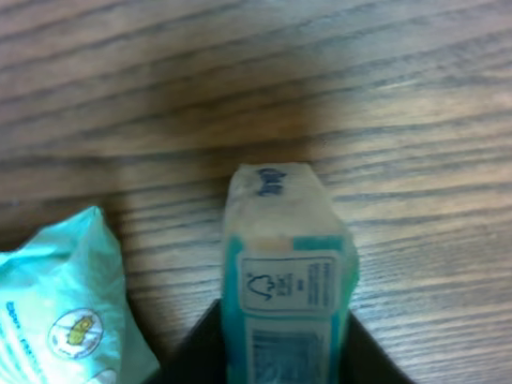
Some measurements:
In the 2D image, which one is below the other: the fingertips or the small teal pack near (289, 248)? the fingertips
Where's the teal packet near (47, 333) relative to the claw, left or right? left
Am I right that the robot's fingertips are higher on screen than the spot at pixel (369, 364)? yes
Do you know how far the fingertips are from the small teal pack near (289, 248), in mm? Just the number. 40
